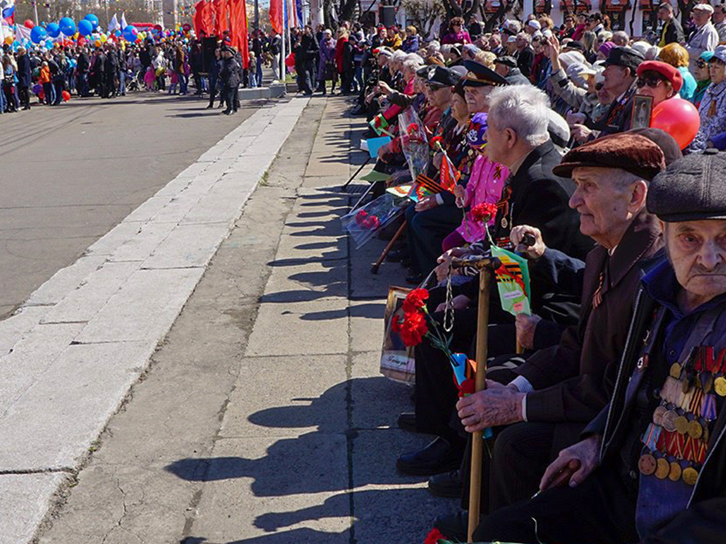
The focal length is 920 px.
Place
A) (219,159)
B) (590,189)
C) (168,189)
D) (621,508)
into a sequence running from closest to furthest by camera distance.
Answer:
1. (621,508)
2. (590,189)
3. (168,189)
4. (219,159)

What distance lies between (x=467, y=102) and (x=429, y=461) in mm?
2690

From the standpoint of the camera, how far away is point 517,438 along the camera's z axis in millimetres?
2899

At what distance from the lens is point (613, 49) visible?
7.26m

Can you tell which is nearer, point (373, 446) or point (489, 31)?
point (373, 446)

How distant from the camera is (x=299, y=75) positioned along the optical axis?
83.9 feet

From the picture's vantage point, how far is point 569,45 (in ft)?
46.3

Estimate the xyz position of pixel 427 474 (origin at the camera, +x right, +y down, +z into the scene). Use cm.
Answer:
(27, 84, 387)

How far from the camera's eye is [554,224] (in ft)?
13.2

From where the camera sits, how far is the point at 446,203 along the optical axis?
583 cm

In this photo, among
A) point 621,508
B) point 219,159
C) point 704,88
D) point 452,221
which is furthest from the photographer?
point 219,159

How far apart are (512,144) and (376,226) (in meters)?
2.64

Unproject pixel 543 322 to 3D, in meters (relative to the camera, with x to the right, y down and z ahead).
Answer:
(0.68, 0.19, 3.52)

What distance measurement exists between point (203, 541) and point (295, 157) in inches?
426

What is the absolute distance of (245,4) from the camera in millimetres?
24428

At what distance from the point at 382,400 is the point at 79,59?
100 ft

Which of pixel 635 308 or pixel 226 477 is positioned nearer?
pixel 635 308

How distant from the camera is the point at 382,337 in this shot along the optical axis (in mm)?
5578

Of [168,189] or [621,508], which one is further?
[168,189]

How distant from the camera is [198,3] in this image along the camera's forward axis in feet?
93.7

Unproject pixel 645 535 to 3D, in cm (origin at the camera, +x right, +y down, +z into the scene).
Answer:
(69, 64, 229)

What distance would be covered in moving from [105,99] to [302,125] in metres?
15.1

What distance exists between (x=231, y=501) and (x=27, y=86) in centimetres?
2752
